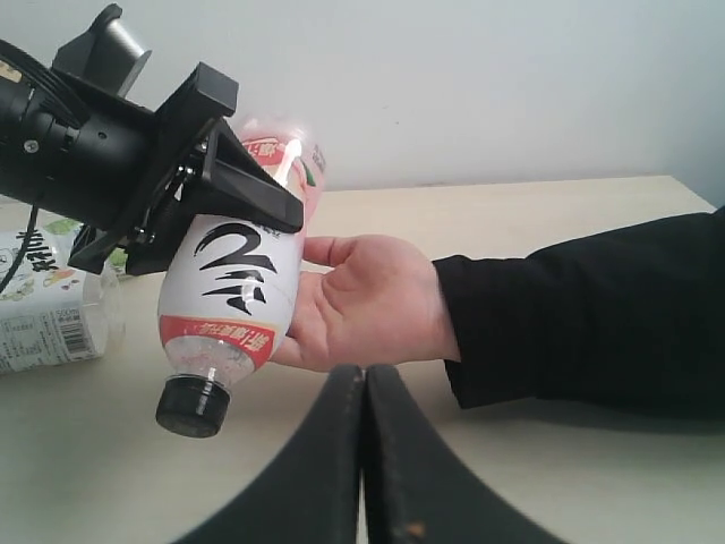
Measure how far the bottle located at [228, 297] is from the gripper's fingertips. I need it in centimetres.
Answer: 12.8 cm.
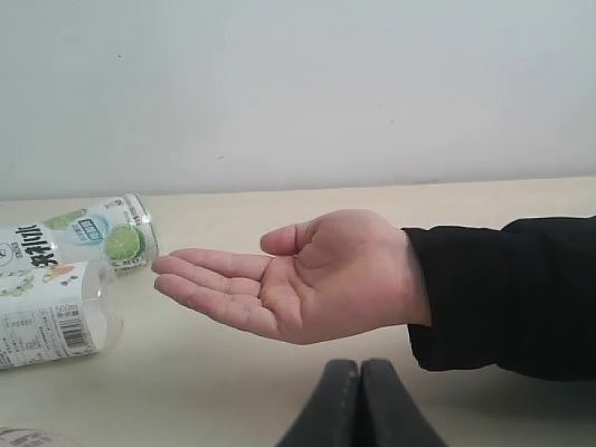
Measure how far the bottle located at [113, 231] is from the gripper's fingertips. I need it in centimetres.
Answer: 40.4 cm.
